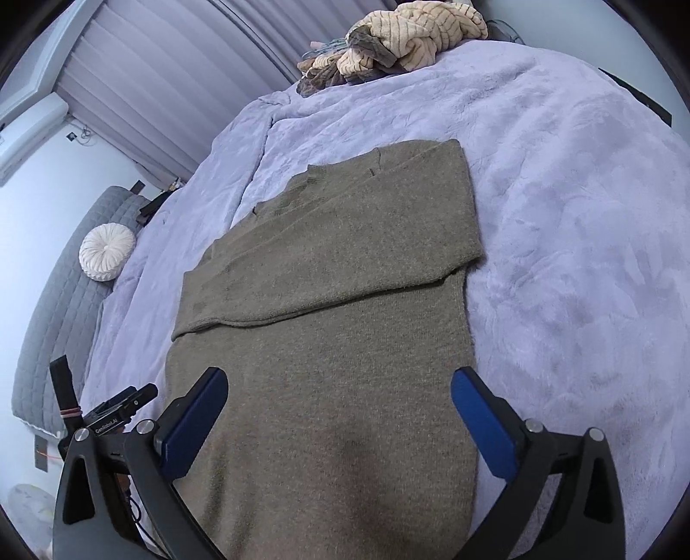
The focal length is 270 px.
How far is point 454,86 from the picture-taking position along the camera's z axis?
0.817 feet

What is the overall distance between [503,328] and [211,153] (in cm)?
140.3

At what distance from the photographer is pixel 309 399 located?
0.608 feet

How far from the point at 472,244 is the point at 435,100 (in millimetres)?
246

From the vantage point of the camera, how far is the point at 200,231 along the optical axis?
531 millimetres

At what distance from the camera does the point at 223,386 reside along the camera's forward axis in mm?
98

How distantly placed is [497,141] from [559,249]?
140 millimetres

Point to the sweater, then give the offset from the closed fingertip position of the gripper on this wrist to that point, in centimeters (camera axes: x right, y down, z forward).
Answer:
(328, 328), offset (-0.9, -1.0, 8.1)

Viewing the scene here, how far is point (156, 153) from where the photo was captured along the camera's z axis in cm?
154.1

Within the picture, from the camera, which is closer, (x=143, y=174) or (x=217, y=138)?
(x=217, y=138)

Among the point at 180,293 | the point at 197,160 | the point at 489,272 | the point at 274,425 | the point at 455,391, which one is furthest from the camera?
the point at 197,160

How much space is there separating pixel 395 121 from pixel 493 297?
10.85 inches

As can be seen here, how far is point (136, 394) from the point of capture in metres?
0.220

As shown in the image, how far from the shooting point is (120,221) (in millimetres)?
1204

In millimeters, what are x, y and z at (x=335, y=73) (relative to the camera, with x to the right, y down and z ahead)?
(-8, -611, 549)

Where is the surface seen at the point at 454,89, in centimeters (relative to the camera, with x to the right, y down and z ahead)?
(15.4, -27.2, 25.0)

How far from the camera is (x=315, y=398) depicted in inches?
7.21

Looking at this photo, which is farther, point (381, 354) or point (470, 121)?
point (470, 121)
